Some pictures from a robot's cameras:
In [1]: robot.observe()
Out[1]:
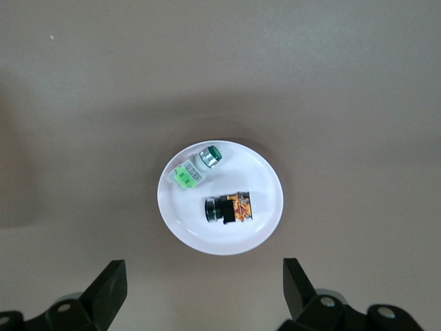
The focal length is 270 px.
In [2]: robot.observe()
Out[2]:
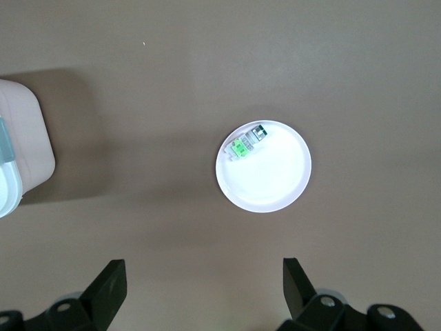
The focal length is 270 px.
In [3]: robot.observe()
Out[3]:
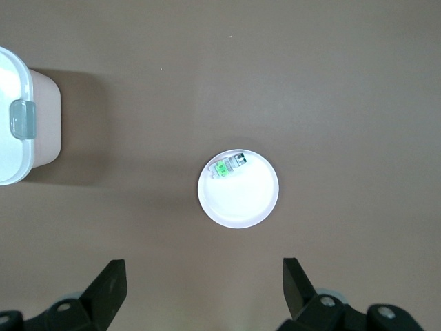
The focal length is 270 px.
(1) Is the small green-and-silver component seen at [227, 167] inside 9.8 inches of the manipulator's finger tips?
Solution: no
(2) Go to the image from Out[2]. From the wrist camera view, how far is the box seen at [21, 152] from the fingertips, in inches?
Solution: approximately 16.4 inches
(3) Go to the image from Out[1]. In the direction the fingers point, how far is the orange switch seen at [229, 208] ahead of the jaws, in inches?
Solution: approximately 8.4 inches
